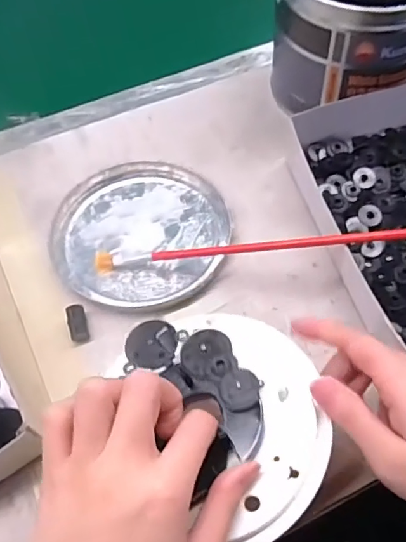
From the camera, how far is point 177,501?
0.18m

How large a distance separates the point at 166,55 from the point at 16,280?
43.73 inches

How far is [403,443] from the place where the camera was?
0.20 meters

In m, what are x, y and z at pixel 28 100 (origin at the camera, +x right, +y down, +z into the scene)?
(-0.378, -0.363, 1.211)

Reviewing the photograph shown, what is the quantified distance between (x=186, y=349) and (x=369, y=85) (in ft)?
0.85

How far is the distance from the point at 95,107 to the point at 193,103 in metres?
0.09

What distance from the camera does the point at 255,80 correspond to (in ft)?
1.53

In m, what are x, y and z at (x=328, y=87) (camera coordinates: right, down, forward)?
(0.100, -0.136, 0.392)

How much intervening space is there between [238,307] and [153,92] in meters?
0.25

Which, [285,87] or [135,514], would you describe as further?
[285,87]

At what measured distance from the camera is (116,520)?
0.17 metres

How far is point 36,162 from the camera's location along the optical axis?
0.43 meters

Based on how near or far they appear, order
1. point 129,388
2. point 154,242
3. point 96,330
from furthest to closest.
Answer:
1. point 154,242
2. point 96,330
3. point 129,388

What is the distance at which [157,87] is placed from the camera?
0.47m

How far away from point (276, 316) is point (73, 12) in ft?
3.58

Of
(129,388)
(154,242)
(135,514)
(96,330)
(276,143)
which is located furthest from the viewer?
(276,143)

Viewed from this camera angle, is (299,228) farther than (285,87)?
No

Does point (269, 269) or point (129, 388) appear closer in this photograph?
point (129, 388)

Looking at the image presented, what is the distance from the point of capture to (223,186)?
0.40 meters

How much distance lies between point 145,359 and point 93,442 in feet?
0.25

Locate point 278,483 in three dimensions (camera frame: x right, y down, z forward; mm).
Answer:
(36, 100, 213)

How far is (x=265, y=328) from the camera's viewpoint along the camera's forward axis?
26.0cm

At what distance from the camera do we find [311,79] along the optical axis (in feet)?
1.31
